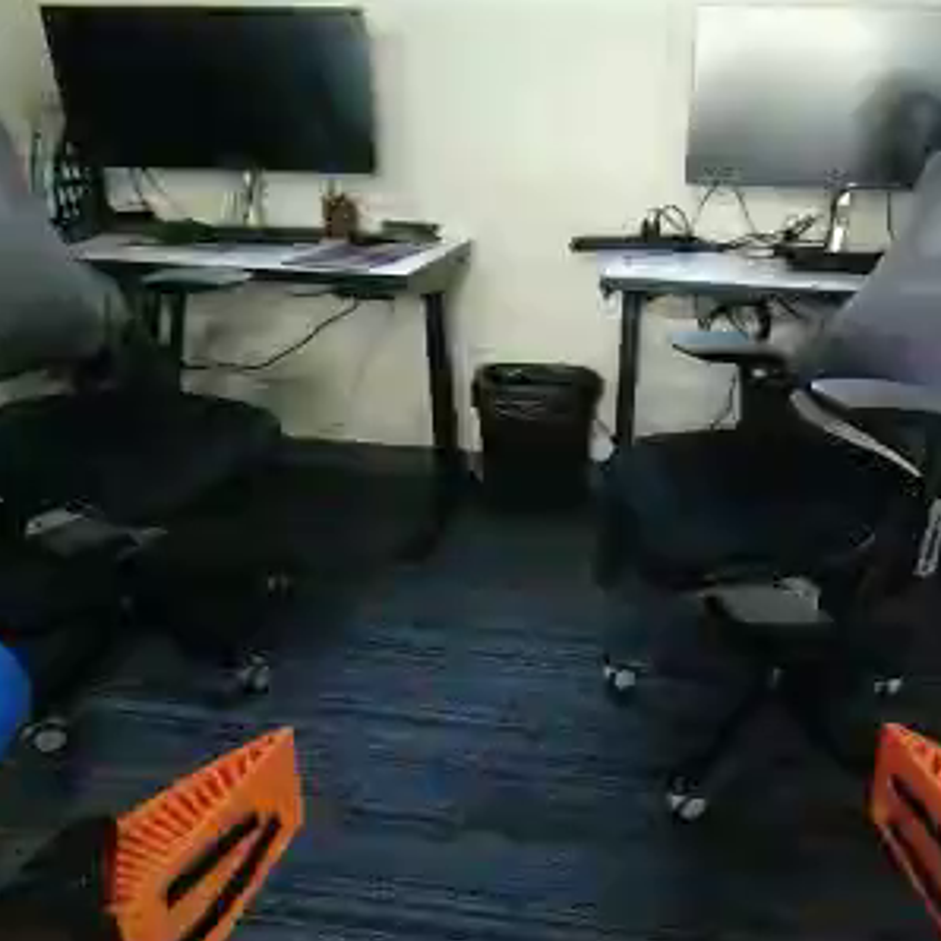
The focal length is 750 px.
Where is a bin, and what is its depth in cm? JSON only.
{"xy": [535, 431], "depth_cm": 216.7}
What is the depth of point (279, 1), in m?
1.921
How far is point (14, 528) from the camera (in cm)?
127.5
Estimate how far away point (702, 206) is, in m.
2.045
